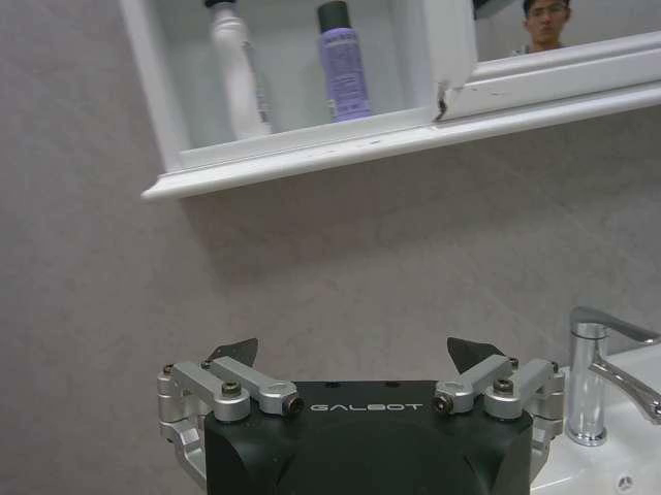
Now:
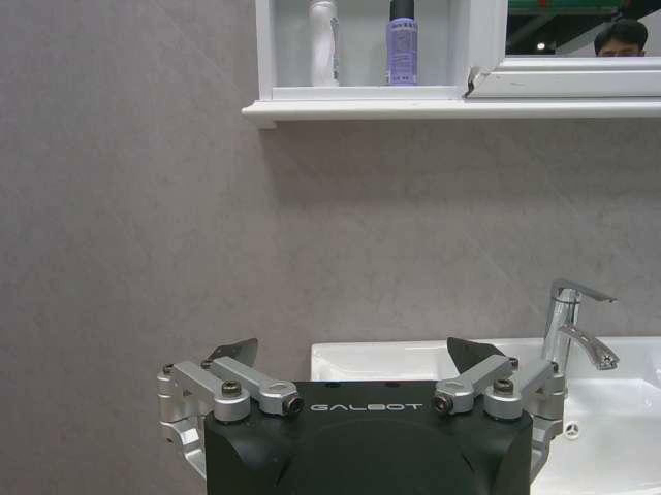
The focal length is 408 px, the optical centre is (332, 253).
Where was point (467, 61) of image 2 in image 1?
[432, 76]
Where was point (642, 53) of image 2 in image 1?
[634, 27]
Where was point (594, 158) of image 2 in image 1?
[587, 156]
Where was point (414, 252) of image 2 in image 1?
[401, 305]
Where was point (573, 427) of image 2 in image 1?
[626, 480]
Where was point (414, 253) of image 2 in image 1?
[401, 306]
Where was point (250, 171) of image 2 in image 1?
[179, 250]
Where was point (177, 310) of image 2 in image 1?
[123, 436]
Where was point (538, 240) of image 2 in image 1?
[540, 262]
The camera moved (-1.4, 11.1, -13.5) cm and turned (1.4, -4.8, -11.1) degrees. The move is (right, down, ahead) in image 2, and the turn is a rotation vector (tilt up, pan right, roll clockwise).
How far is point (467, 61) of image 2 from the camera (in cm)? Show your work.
In image 1: (432, 76)
Lens distortion: small
Without the rotation = (432, 76) rotated by (-1.4, 4.8, 11.1) degrees = (500, 109)
Shift in y = 109 - 61 = 48 px
Pixels from centre = 109 - 253 = -144 px
Depth = (focal length * move down - pixels from centre * move ahead) / shift = (408 * 11.1 - (-144) * (-13.5)) / 48 = (4528.8 - 1944) / 48 = 2584.8 / 48 = 53.9 cm
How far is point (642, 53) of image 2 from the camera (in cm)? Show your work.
In image 1: (634, 27)
Lens distortion: small
Without the rotation = (634, 27) rotated by (-1.4, 4.8, 11.1) degrees = (727, 93)
Shift in x = 727 - 642 = 85 px
Pixels from centre = 727 - 332 = 395 px
Depth = (focal length * move right - pixels from centre * move ahead) / shift = (408 * (-1.4) - 395 * (-13.5)) / 85 = (-571.2 - (-5332.5)) / 85 = 4761.3 / 85 = 56.0 cm
